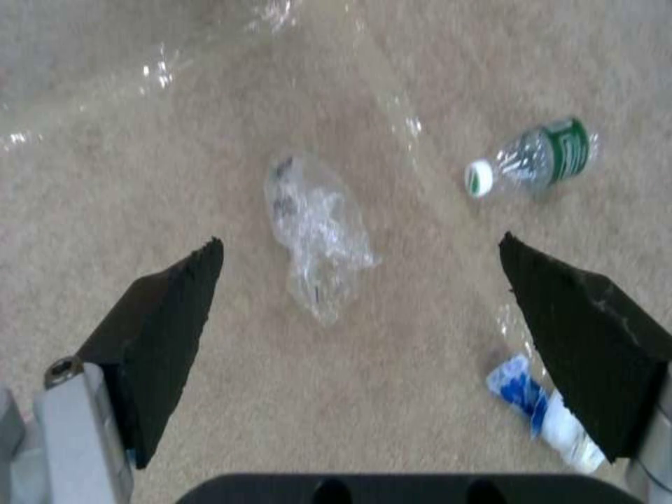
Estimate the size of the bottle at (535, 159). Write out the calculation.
Physical size ≈ 16.0 cm
Opposite edges: (468, 192), (592, 133)
Size in pixels = √((592 - 468)² + (192 - 133)²) = 137 px
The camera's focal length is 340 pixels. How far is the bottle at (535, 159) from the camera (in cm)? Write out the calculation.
Depth = focal length · physical size / size in pixels = 340 · 16.0 / 137 = 39.7 cm
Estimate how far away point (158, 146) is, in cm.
36.4
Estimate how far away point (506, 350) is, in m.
0.38
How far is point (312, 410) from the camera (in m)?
0.33
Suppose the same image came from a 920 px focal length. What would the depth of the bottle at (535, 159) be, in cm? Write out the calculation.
Depth = focal length · physical size / size in pixels = 920 · 16.0 / 137 = 107.4 cm
